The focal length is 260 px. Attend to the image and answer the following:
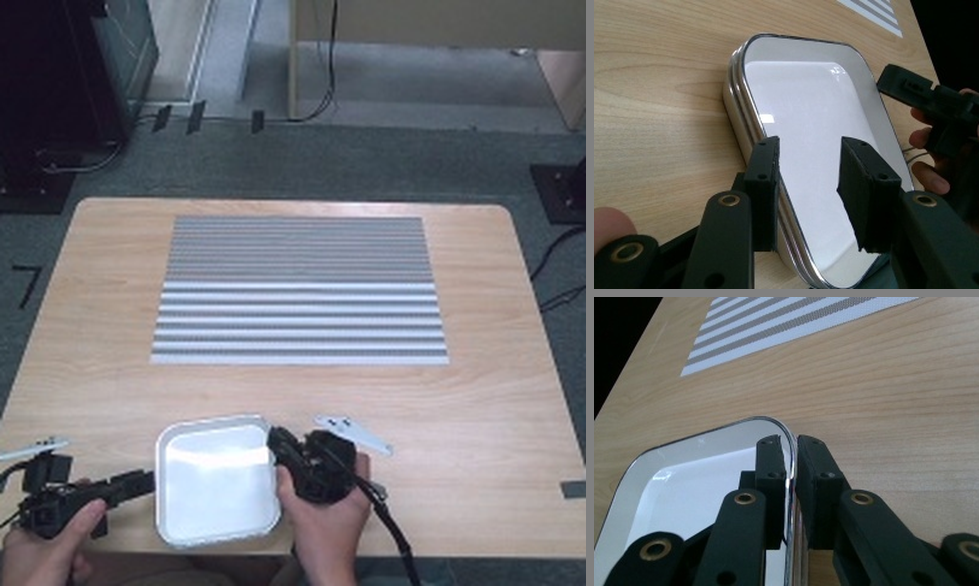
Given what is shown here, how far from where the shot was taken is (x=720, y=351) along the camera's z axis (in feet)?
0.859

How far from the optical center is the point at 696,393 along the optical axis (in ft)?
0.816

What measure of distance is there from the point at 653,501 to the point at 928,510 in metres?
0.176

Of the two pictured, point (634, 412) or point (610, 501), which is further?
point (634, 412)

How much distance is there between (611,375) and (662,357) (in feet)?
0.672

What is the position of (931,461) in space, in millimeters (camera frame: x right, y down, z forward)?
(63, 9, 119)

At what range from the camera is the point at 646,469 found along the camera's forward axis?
0.194 metres

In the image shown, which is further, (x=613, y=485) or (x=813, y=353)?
(x=613, y=485)

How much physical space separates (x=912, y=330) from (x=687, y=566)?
16.5cm

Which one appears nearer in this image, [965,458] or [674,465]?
[965,458]

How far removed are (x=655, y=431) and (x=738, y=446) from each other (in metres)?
0.135

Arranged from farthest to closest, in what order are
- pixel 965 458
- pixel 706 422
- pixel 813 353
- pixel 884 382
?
pixel 706 422, pixel 813 353, pixel 884 382, pixel 965 458

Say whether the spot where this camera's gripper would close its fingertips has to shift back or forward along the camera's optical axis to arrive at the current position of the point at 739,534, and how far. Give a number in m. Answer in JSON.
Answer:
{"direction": "back", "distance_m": 0.059}

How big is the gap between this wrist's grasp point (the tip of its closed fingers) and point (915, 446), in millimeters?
61

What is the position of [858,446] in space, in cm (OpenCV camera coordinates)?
(3.7, 0.3, 13.9)

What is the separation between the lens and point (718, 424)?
0.209 metres

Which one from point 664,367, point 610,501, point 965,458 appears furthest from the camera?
point 664,367

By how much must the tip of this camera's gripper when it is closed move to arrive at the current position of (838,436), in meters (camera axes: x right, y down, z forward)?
(0.029, -0.009, 0.035)

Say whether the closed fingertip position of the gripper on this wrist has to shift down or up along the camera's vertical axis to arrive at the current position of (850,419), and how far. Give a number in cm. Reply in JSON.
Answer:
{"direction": "up", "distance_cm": 1.9}

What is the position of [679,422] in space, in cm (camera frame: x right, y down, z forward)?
(-10.1, -1.8, 24.1)

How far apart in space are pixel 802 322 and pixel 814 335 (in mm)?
24

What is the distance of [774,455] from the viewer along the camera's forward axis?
87 mm

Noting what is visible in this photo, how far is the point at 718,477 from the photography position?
0.170 meters

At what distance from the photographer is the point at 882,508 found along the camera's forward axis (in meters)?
0.066

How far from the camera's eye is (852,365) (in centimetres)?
16.7

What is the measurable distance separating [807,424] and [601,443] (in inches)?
11.58

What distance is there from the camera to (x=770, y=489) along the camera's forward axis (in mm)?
73
